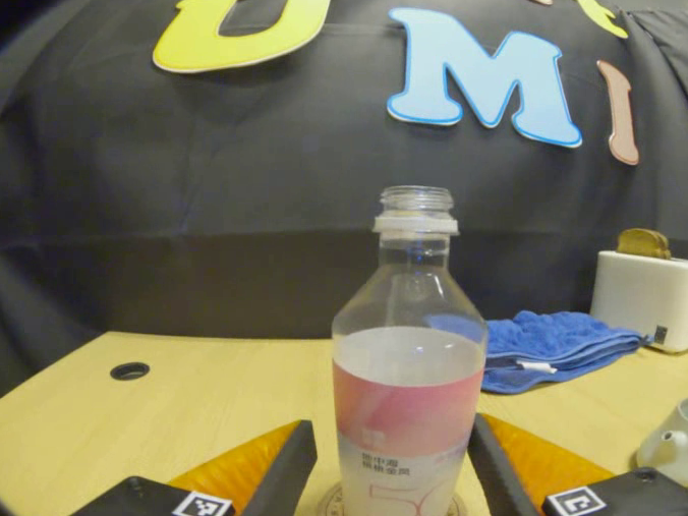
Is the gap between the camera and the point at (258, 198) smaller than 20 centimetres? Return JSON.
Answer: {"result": false}
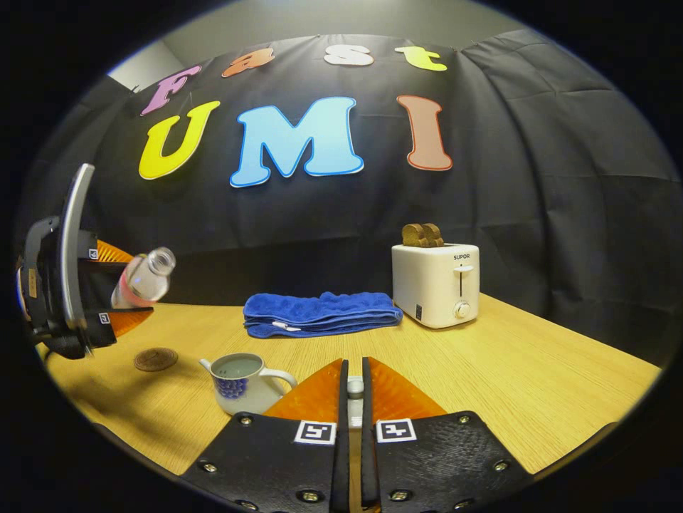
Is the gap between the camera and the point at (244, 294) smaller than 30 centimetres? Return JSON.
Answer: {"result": false}
